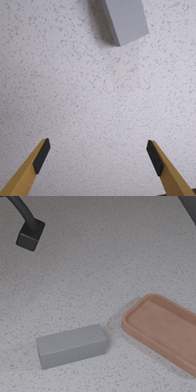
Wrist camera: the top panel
distance from camera to the point at (71, 103) ... 26.2 centimeters.
the point at (137, 2) camera distance ... 15.5 centimeters.
camera-to-point at (157, 18) distance ... 20.1 centimeters.
camera depth of the point at (163, 132) ... 29.1 centimeters.
